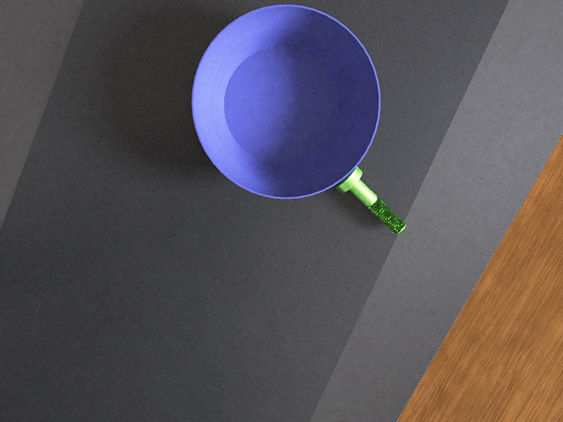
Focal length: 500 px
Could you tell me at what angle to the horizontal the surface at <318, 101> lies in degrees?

0°.

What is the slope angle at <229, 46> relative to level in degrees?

59°.

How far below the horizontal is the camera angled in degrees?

78°.

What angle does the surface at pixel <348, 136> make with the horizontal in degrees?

57°.

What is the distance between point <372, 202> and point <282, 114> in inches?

3.8 in.

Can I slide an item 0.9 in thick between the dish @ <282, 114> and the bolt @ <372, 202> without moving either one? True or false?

False.

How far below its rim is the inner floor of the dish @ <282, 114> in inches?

1.4 in.

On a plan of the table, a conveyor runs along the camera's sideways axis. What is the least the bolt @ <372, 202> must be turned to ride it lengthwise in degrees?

43°.

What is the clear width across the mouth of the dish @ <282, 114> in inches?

5.0 in.

